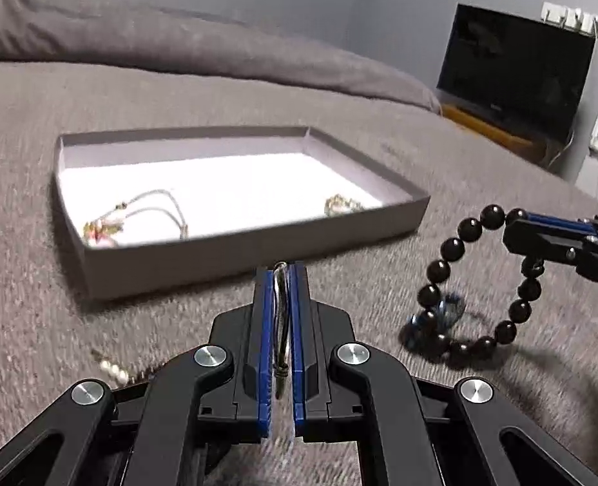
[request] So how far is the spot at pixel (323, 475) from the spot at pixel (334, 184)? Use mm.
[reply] Just about 313 millimeters.
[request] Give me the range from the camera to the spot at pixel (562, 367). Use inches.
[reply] 8.9 inches.
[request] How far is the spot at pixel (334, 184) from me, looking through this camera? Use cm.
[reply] That's 41.6 centimeters.
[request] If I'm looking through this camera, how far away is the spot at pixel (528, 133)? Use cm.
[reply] Looks like 142.2 centimeters.
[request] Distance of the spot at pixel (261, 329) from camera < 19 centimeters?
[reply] yes
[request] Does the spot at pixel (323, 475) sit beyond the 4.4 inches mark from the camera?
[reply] yes
